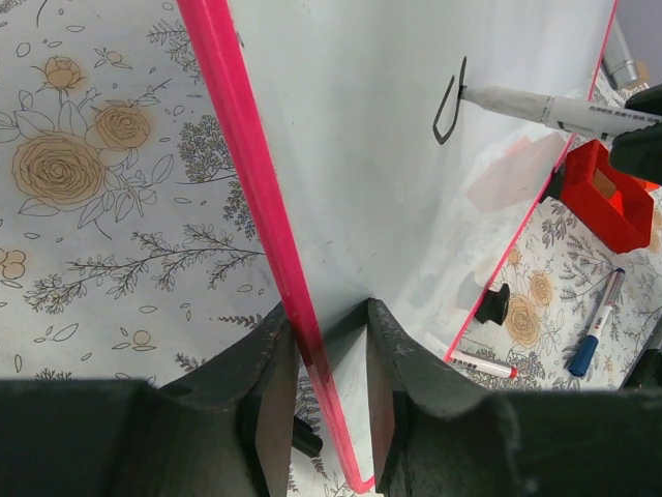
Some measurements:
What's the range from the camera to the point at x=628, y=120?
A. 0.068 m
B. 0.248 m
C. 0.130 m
C. 0.130 m
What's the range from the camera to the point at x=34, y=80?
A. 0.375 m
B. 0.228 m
B. 0.228 m
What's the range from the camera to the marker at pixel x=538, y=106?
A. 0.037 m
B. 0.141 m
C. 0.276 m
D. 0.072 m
B. 0.141 m
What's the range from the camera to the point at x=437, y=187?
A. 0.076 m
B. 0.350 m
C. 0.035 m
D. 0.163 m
D. 0.163 m
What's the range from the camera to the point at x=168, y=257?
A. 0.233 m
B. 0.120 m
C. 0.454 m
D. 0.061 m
A. 0.233 m
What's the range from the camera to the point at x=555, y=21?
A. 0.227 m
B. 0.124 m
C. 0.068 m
A. 0.227 m
